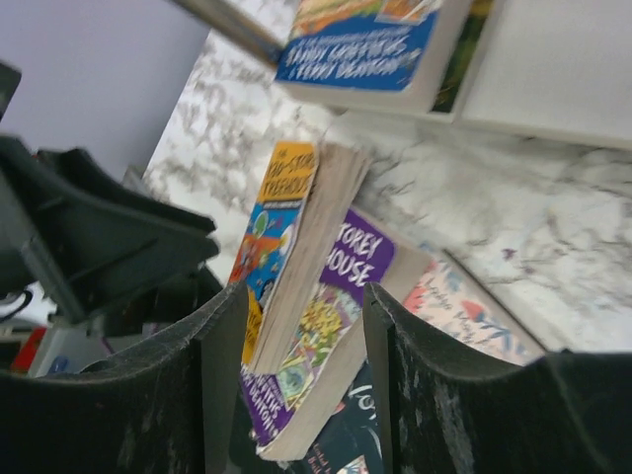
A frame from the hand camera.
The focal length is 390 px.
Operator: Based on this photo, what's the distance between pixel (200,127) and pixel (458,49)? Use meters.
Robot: 0.392 meters
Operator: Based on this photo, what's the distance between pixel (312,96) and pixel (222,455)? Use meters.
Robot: 0.266 meters
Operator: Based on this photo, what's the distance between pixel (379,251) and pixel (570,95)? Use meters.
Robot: 0.145 meters
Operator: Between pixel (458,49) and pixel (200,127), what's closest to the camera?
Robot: pixel (458,49)
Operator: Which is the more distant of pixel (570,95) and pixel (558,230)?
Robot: pixel (558,230)
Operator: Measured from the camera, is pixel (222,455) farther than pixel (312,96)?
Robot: no
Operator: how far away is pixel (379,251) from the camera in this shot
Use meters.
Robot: 0.275 meters
